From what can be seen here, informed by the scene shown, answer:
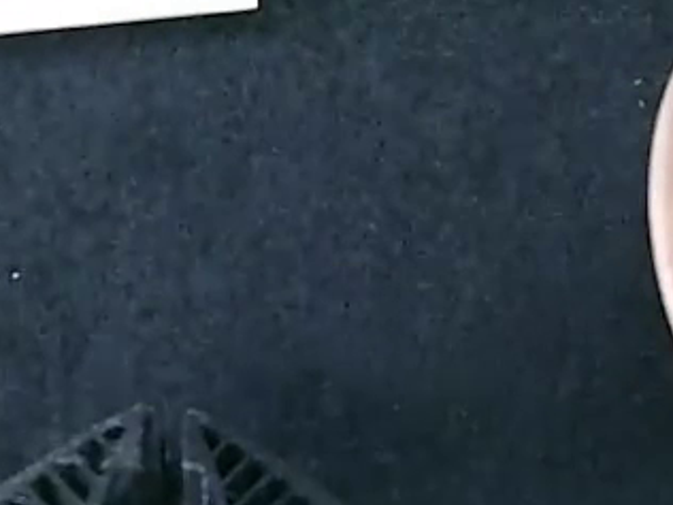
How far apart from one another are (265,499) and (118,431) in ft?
0.076

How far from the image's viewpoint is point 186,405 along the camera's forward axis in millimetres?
141

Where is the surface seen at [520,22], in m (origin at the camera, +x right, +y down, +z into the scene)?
(0.027, -0.035, 0.152)

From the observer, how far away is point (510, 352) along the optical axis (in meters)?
0.146

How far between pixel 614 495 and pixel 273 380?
1.98 inches

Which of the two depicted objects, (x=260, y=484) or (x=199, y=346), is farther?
(x=199, y=346)

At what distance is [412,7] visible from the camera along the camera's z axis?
15.2cm

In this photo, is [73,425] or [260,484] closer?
[260,484]

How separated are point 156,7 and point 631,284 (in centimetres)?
8.2

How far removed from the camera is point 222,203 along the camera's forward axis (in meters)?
0.146

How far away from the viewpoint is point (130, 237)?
0.474 feet

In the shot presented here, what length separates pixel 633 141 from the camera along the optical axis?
0.151m

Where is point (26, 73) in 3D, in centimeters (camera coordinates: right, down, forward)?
(-4.8, -2.8, 14.7)

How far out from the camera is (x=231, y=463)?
121 mm

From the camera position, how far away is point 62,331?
0.466ft

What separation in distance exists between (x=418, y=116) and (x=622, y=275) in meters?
0.038

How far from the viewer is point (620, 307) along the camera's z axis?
14.8 cm

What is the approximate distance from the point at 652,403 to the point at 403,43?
6.4cm

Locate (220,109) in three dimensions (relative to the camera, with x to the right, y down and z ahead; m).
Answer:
(-0.018, -0.022, 0.148)

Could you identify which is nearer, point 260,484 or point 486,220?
point 260,484
